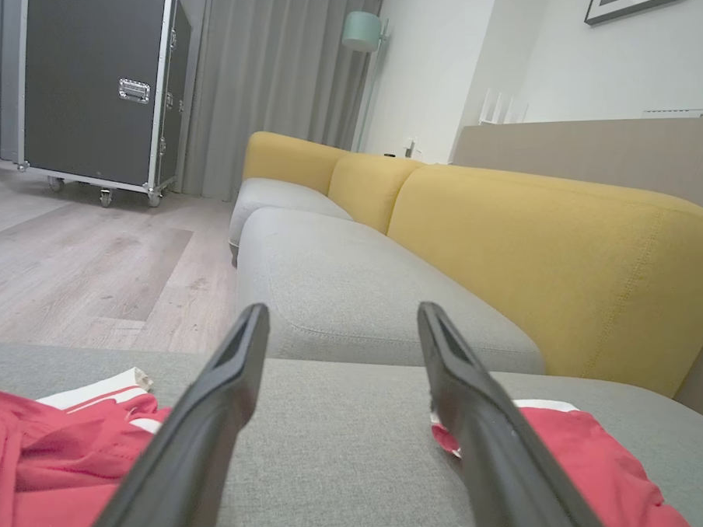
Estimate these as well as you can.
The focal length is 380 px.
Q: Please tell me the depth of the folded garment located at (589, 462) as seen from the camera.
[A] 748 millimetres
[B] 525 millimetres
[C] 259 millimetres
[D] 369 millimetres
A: C
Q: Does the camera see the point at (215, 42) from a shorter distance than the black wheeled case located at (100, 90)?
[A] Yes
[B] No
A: B
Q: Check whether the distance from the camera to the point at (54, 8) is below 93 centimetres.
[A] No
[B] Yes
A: A
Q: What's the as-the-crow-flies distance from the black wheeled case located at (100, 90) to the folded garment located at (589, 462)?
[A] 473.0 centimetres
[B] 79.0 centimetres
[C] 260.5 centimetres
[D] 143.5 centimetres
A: C
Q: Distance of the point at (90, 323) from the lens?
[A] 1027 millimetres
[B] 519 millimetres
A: A
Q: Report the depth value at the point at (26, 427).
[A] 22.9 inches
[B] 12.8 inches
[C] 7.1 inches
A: C
